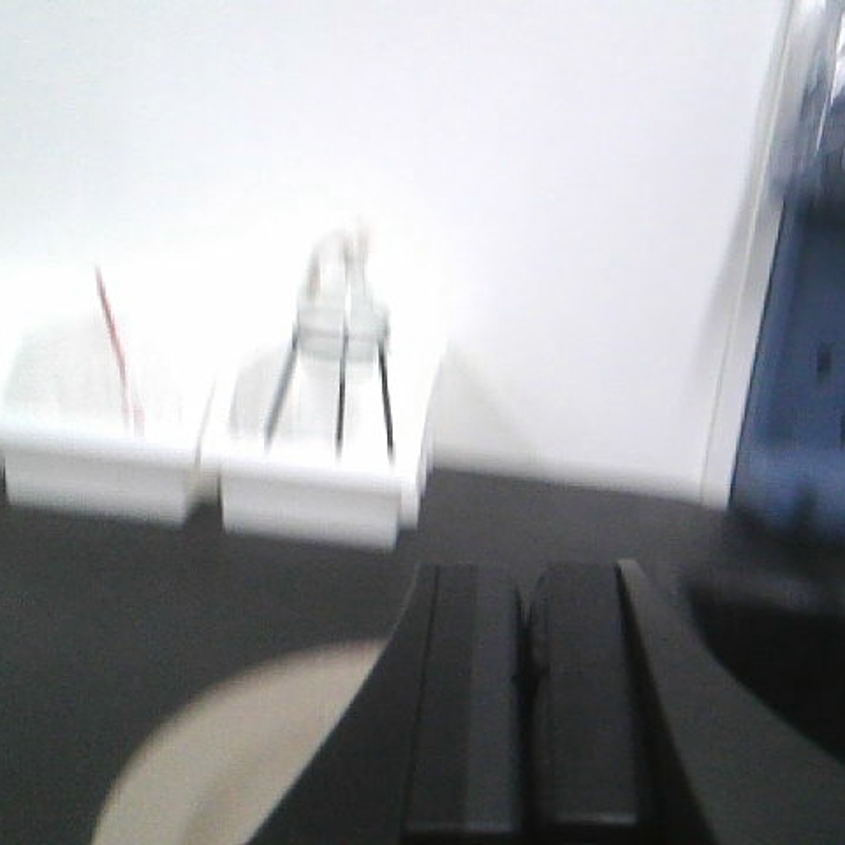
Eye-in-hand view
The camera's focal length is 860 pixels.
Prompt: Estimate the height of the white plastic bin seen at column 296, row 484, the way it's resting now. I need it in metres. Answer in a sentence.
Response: Its top is 0.107 m up.

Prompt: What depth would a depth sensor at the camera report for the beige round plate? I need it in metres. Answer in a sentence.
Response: It's about 0.343 m away.

